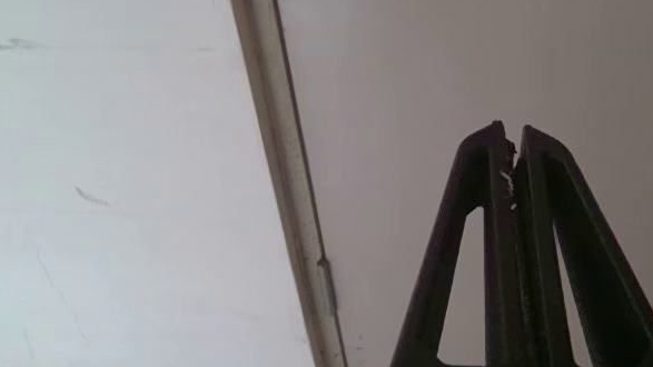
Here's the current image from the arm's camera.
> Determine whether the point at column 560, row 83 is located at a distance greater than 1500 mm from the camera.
no
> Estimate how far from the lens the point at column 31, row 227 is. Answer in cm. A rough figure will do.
I'd estimate 93 cm.
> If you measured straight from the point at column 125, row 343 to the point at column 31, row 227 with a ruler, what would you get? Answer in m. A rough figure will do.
Straight line: 0.23 m.
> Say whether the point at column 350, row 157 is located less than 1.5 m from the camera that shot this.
yes
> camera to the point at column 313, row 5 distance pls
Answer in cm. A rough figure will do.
That's 69 cm.
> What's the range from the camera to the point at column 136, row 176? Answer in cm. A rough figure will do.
Its depth is about 84 cm.
